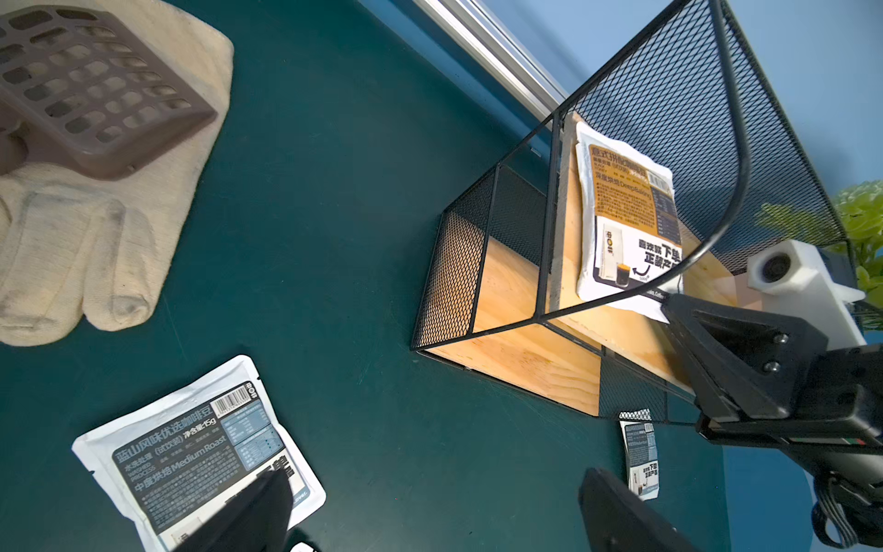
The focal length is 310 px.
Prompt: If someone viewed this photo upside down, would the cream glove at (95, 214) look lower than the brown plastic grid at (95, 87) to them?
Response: no

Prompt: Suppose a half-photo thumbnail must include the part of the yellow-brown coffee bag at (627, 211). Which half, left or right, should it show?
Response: right

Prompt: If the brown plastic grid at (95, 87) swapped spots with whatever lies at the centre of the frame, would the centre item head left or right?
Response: left

